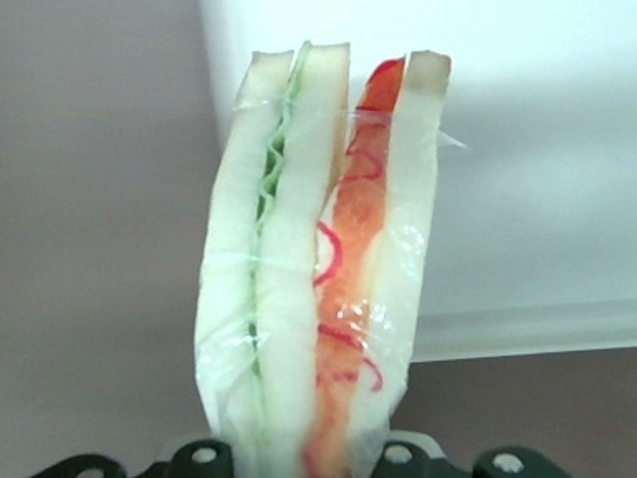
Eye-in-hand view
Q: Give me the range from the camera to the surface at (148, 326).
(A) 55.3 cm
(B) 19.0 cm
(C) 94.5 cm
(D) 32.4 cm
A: D
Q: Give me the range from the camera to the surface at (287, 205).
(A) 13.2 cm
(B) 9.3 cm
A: A
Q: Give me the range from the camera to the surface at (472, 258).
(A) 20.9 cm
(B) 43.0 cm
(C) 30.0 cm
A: C
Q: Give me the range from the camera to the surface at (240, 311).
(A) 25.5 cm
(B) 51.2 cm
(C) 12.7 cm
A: C
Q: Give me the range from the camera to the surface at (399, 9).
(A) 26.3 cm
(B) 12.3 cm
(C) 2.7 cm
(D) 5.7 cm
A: A
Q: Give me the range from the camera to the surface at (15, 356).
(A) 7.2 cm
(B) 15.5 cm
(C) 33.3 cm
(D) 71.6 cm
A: C
